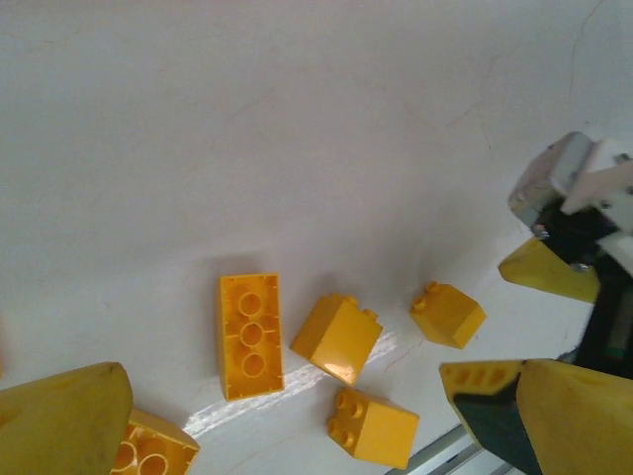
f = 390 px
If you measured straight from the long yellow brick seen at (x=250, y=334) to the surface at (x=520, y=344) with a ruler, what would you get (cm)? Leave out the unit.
23.4
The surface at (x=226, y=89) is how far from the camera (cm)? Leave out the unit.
22.9
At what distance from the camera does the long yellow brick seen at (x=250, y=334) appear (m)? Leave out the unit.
0.205
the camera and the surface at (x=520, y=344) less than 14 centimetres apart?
no
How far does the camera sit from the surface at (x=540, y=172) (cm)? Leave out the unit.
15.1
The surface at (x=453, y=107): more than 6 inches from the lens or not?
yes
